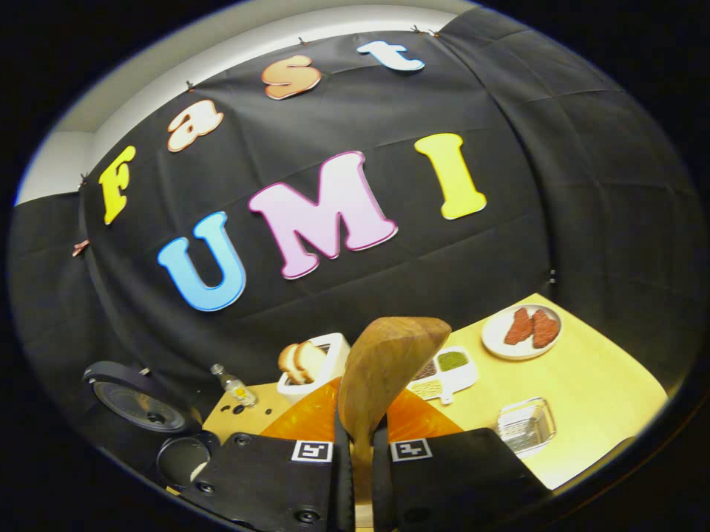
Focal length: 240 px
[request] distance camera the white toaster at 327,362
Answer in a sentence.
[reply] The image puts the white toaster at 327,362 at a depth of 47.7 cm.
[request] In this image, which is closer: the small bottle at 231,383 or pixel 515,219? Answer in a sentence.
[reply] Looking at the small bottle at 231,383 and pixel 515,219, the camera sits closer to the small bottle at 231,383.
[request] How far away from the viewer does pixel 301,136 sit? Answer in a sentence.
[reply] In this image, the depth of pixel 301,136 is roughly 64.9 cm.
[request] Where along the depth axis is pixel 244,203, counting from the camera? Tell me briefly.
[reply] The distance between the lens and pixel 244,203 is 68.4 cm.
[request] Is the distance from the camera to pixel 304,346 greater than the distance to pixel 472,404? Return a boolean.
[reply] true
[request] Estimate the distance between the camera and pixel 328,138. Tell me briefly.
[reply] The camera sees pixel 328,138 at a depth of 65.4 cm.
[request] What distance separates pixel 199,270 from the camera? Answer in a sentence.
[reply] Seen from the camera, pixel 199,270 lies at a depth of 70.6 cm.
[request] Work out how far pixel 515,219 is from the small bottle at 231,383. Answer in a sentence.
[reply] distance from pixel 515,219 to the small bottle at 231,383 is roughly 116.1 cm
